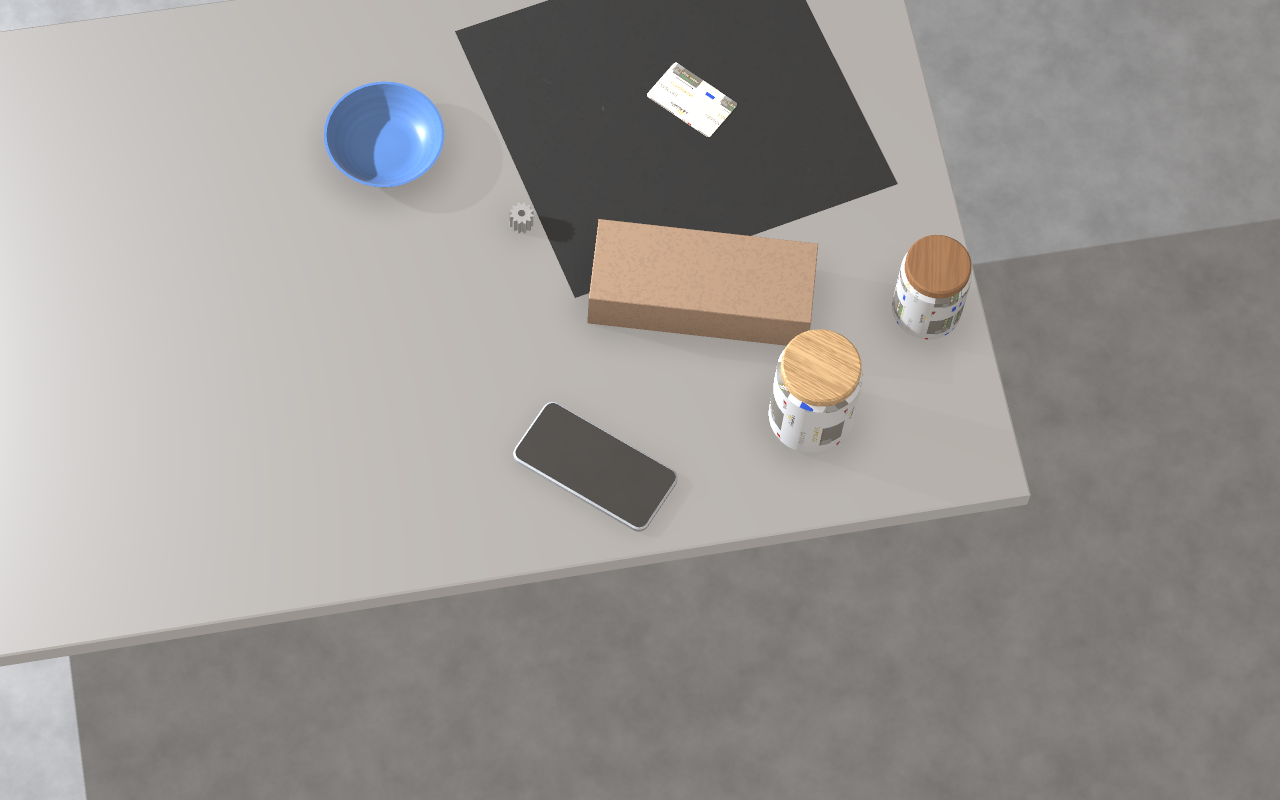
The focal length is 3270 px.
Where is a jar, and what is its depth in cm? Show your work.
Pixel: (932, 287)
Endpoints: (898, 278), (966, 295)
Span in pixels = √((966 - 898)² + (295 - 278)²) = 70 px
Physical span ≈ 7.3 cm
Distance = focal length · physical span / span in pixels = 3270 · 7.3 / 70 = 341.0 cm
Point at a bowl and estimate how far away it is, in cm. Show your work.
Pixel: (384, 134)
Endpoints: (324, 134), (444, 134)
Span in pixels = 444 - 324 = 120 px
Physical span ≈ 12.9 cm
Distance = focal length · physical span / span in pixels = 3270 · 12.9 / 120 = 351.5 cm
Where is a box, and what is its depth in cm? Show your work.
Pixel: (701, 282)
Endpoints: (592, 271), (813, 295)
Span in pixels = √((813 - 592)² + (295 - 271)²) = 222 px
Physical span ≈ 23.3 cm
Distance = focal length · physical span / span in pixels = 3270 · 23.3 / 222 = 343.2 cm
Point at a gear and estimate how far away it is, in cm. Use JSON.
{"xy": [521, 217], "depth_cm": 347.7}
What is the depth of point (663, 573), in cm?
398.9
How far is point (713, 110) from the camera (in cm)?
356.6
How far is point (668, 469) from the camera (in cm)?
337.9
